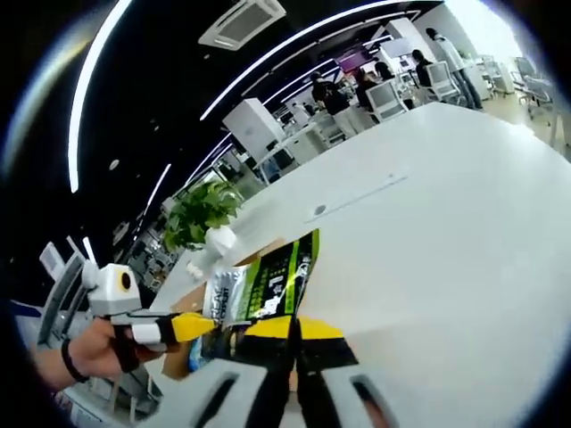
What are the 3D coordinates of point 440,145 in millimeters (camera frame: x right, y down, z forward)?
(388, -224, 350)

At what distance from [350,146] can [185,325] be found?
2.836 feet

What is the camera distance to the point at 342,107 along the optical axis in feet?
7.286

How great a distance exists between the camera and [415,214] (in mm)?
280

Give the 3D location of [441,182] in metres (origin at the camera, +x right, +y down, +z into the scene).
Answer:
(0.289, -0.093, 0.278)

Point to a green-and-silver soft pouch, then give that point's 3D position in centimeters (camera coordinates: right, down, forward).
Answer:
(264, 285), at (-2.5, 4.7, 15.2)

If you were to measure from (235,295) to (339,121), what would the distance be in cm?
282.2

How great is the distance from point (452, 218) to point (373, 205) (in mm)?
181

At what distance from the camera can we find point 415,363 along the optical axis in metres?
0.130

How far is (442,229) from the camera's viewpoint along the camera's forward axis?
0.221 meters

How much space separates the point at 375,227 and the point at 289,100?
21.417 feet

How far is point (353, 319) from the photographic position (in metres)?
0.225

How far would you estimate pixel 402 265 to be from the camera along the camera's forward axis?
0.234 m

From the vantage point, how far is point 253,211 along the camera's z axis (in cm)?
94.0

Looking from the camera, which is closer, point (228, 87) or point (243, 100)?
point (228, 87)

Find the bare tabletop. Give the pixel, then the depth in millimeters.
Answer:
(446, 222), 222 millimeters

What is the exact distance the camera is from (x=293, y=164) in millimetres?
4353

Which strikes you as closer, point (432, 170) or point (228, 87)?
point (432, 170)

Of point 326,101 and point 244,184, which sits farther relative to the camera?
point 244,184
